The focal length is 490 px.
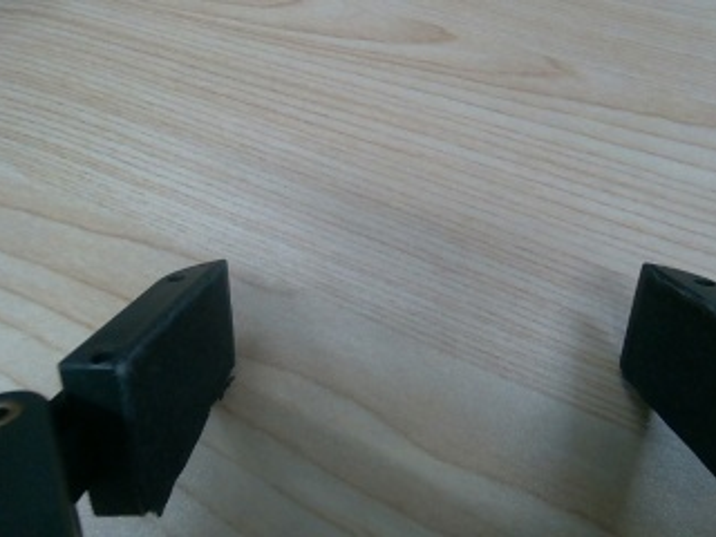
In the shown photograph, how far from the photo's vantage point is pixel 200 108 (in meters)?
0.137

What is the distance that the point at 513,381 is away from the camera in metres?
0.098

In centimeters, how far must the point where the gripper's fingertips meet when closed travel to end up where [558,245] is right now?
3.5

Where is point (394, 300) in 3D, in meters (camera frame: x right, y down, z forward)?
(0.008, 0.007, 0.107)

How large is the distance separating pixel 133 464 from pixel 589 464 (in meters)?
0.079

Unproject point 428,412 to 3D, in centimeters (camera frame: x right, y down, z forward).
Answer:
(1.4, 2.9, 9.6)

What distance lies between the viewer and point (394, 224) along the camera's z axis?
0.117 m

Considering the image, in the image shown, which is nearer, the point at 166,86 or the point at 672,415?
the point at 672,415

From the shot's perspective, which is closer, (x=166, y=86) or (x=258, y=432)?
(x=258, y=432)

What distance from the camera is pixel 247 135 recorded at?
132 millimetres

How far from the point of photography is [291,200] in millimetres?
121

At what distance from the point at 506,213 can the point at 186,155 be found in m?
0.084

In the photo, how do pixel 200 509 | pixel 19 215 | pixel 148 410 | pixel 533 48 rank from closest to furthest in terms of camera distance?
pixel 148 410, pixel 200 509, pixel 19 215, pixel 533 48

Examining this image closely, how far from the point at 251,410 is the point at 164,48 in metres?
0.115

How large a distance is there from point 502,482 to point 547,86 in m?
0.107

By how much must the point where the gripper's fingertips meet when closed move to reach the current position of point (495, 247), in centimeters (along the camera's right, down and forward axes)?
(1.8, -1.1, 0.1)

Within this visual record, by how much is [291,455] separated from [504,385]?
4.4cm

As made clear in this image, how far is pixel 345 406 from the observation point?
97 millimetres

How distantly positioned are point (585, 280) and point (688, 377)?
3.8 centimetres

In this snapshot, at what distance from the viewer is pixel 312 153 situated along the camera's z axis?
12.8 cm

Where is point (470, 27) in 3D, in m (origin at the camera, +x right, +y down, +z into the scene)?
(0.035, -0.074, 0.148)

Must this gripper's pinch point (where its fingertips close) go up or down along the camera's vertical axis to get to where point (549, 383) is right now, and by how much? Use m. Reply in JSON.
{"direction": "down", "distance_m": 0.017}

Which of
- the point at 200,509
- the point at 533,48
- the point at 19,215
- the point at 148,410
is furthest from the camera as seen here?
the point at 533,48

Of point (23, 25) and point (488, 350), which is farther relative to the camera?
point (23, 25)

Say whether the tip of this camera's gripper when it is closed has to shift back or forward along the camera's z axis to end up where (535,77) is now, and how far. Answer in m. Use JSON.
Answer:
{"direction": "forward", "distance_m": 0.026}

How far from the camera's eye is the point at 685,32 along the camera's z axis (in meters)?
0.144

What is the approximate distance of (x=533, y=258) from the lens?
0.364ft
